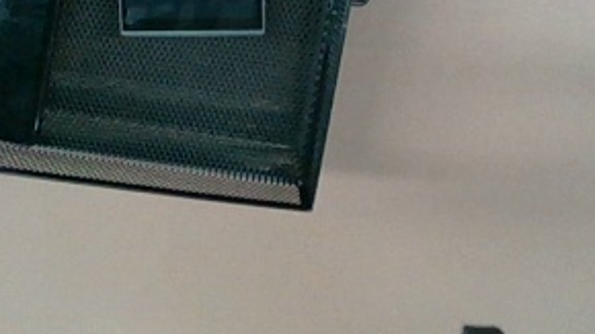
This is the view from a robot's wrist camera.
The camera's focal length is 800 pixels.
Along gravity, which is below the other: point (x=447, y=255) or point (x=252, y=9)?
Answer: Point (x=447, y=255)
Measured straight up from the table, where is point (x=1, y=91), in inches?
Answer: 5.4 in
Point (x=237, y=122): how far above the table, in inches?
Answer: 1.6 in
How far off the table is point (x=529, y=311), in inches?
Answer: 0.0 in
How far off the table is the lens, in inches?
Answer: 20.8 in
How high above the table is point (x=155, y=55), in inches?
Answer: 1.8 in
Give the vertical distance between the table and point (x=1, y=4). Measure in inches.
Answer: 5.4 in
